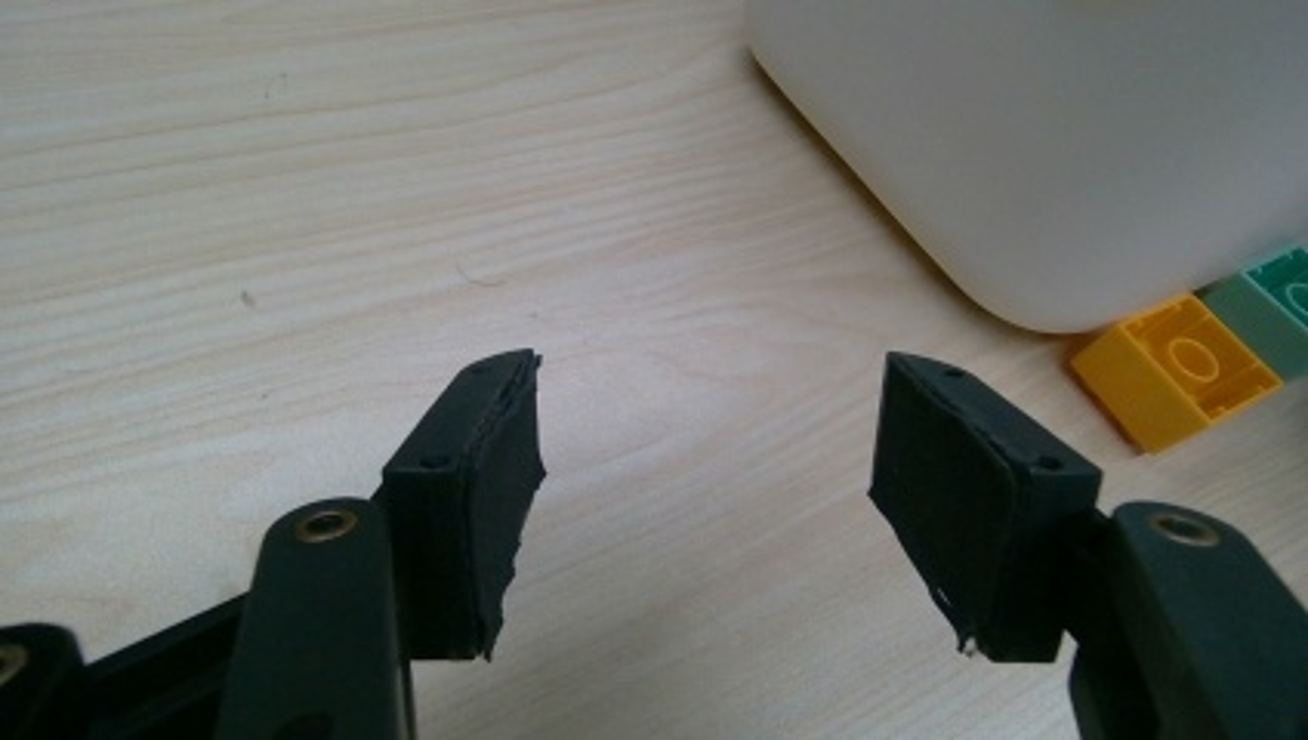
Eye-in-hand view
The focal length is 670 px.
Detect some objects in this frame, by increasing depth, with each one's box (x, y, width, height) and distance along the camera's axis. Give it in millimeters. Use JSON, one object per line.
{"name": "white plastic container", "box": [747, 0, 561, 333], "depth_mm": 150}
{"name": "yellow toy block", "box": [1070, 296, 213, 157], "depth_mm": 170}
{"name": "green toy block", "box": [1200, 247, 108, 135], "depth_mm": 186}

